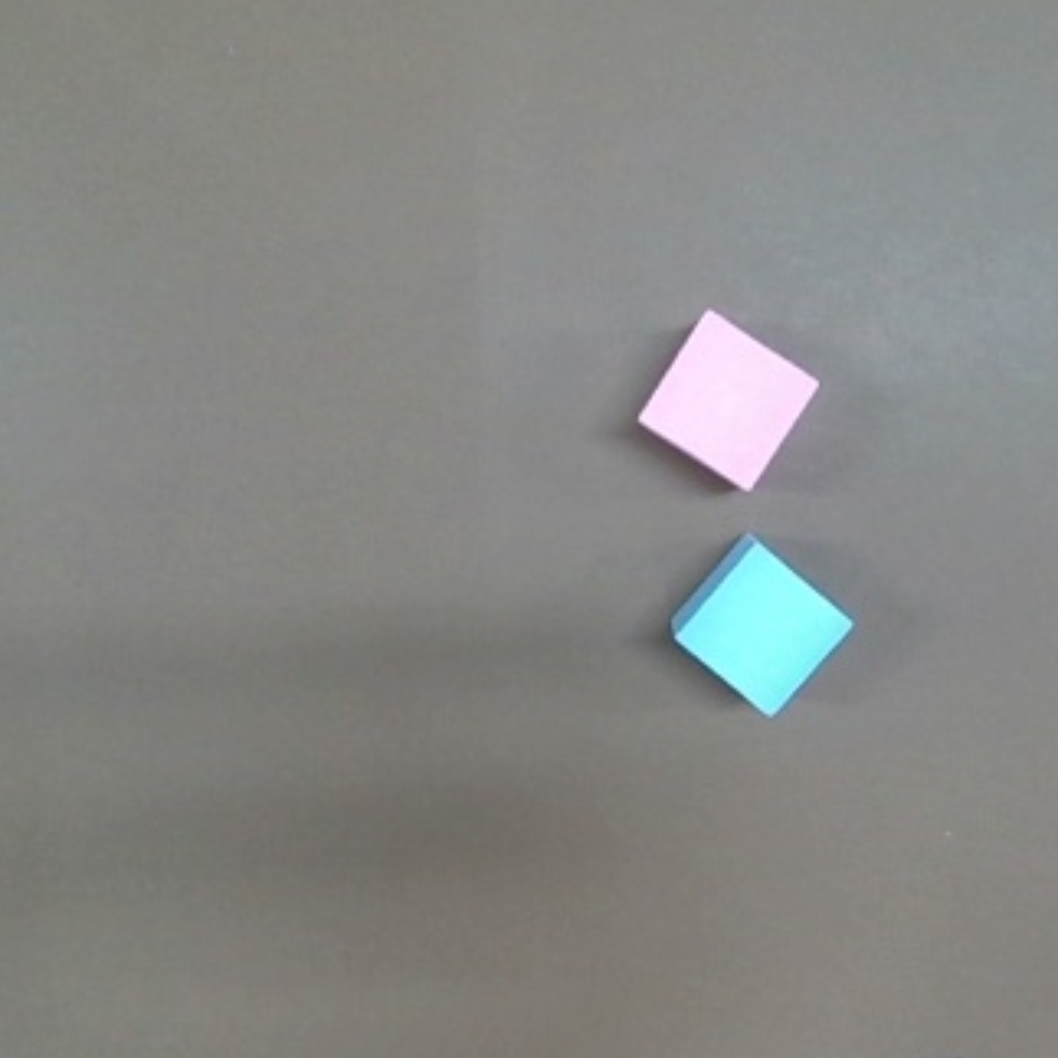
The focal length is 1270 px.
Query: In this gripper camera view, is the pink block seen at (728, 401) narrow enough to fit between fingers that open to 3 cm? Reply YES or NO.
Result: NO
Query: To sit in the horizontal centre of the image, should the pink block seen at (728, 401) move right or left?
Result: left
